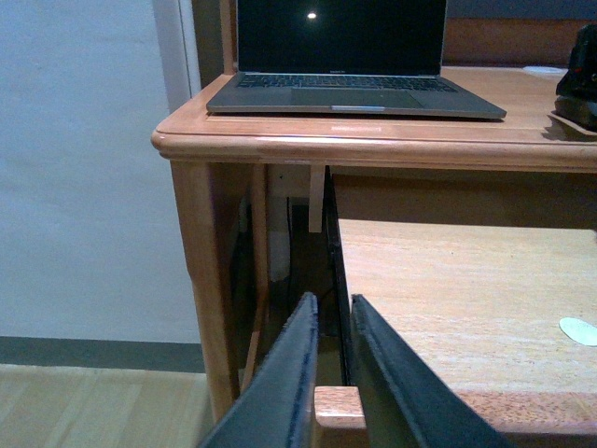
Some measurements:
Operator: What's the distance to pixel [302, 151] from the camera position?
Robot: About 321 millimetres.
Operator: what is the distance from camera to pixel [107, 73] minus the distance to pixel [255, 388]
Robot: 518 millimetres farther.
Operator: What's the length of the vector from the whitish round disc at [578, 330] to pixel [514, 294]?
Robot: Straight line: 44 millimetres.
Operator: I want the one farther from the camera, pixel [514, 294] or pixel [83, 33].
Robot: It's pixel [83, 33].
